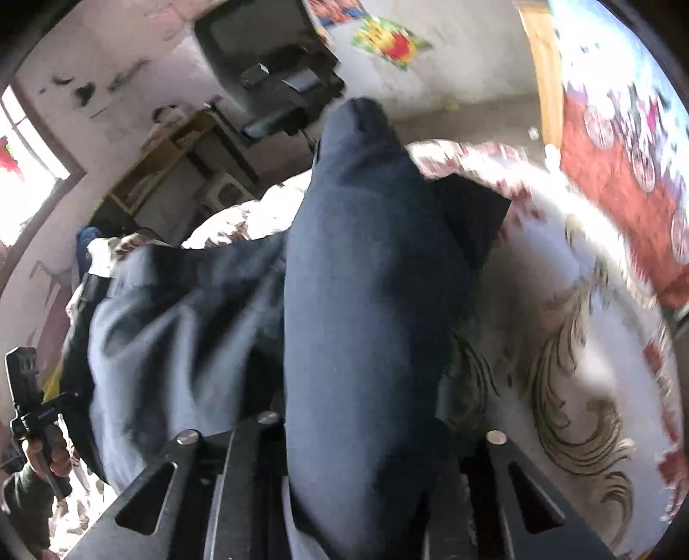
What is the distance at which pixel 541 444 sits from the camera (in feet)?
0.329

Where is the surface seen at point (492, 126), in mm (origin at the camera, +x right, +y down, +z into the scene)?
(814, -935, 1027)

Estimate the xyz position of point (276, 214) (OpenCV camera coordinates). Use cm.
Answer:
(-9.4, -12.3, 36.2)

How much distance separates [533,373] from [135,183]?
52.41 inches

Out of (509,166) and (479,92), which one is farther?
(479,92)

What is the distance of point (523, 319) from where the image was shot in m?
0.134

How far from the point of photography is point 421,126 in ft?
4.140

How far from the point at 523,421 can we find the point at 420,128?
159.4cm

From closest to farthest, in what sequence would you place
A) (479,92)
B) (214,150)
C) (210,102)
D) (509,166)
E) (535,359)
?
(535,359) → (509,166) → (210,102) → (479,92) → (214,150)

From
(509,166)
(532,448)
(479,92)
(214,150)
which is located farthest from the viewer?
(214,150)

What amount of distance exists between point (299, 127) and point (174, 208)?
1.077m

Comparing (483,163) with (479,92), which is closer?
(483,163)

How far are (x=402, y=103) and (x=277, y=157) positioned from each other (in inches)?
37.38

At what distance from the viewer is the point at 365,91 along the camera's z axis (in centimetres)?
127.4

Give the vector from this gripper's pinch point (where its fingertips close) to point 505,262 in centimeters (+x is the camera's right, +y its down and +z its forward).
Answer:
(11.0, -6.2, 2.5)

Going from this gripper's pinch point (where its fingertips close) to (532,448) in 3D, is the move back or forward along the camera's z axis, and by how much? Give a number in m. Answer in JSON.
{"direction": "back", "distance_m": 0.028}

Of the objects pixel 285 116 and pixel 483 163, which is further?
pixel 285 116

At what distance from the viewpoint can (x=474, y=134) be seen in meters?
1.043

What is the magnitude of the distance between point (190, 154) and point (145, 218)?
697 millimetres

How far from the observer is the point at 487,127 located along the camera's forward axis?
1038 millimetres

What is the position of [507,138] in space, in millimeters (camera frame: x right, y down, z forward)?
(822, -795, 935)

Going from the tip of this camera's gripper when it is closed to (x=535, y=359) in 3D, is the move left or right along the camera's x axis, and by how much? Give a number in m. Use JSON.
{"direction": "right", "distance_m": 0.111}

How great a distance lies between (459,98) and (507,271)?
1.826 meters

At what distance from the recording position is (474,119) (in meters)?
1.119

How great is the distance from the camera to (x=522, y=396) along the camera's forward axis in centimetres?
11.9

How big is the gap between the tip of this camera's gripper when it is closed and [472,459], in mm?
77

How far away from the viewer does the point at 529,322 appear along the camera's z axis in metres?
0.130
